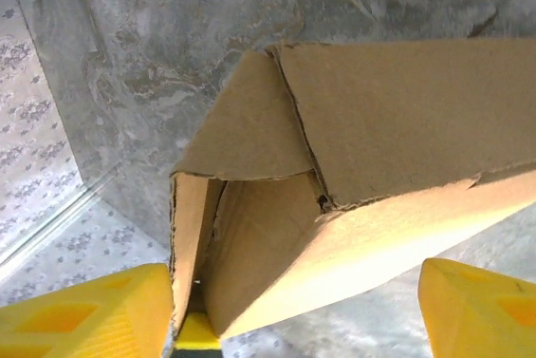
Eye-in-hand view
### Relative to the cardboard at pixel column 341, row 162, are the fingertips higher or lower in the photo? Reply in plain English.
The fingertips are lower in the photo.

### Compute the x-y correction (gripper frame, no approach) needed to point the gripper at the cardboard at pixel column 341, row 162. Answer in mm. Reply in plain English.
To center the cardboard at pixel column 341, row 162 on the tool axis, the gripper moves 11mm right and 28mm up.

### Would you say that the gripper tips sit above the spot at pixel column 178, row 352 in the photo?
Yes.

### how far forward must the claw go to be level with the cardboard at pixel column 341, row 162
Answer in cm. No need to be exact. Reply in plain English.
In the pointing direction, the distance still to close between the jaws and the cardboard at pixel column 341, row 162 is 1cm.

